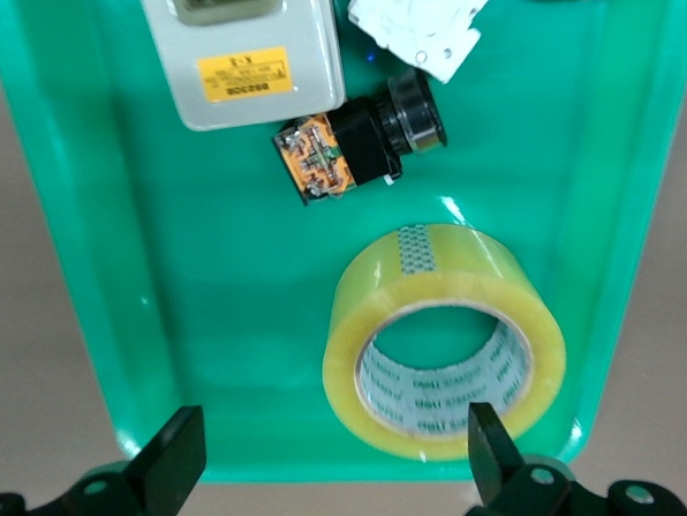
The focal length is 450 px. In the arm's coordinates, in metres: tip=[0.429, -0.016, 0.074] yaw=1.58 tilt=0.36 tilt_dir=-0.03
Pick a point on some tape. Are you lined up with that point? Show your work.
Tape: at (407, 411)
Going straight down, the gripper lands at: (344, 350)
Offset right in the picture ≈ 0.030 m
Offset up in the picture ≈ -0.054 m
Picture right, in the arm's axes = (cos(yaw), sin(yaw)) = (cos(1.58), sin(1.58)) = (-0.009, 1.000)
Picture up, in the arm's axes = (-sin(yaw), cos(yaw)) = (-1.000, -0.009)
Move = offset right · picture right + offset up · picture up = 0.030 · (-0.009, 1.000) + (-0.054) · (-1.000, -0.009) = (0.054, 0.030) m
Target = tip + move = (0.429, -0.016) + (0.054, 0.030) = (0.483, 0.014) m
Length of the move = √(0.054² + 0.030²) = 0.062 m
Lined up (within 0.02 m)? 0.062 ≥ 0.02, so no
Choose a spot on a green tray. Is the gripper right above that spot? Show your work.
Green tray: at (203, 273)
Going straight down, the gripper lands at: (344, 350)
Offset right in the picture ≈ -0.077 m
Offset up in the picture ≈ 0.014 m
Picture right, in the arm's axes = (cos(yaw), sin(yaw)) = (cos(1.58), sin(1.58)) = (-0.009, 1.000)
Picture up, in the arm's axes = (-sin(yaw), cos(yaw)) = (-1.000, -0.009)
Move = offset right · picture right + offset up · picture up = -0.077 · (-0.009, 1.000) + 0.014 · (-1.000, -0.009) = (-0.013, -0.077) m
Target = tip + move = (0.429, -0.016) + (-0.013, -0.077) = (0.416, -0.093) m
Length of the move = √((-0.013)² + (-0.077)²) = 0.078 m
Lined up (within 0.02 m)? 0.078 ≥ 0.02, so no
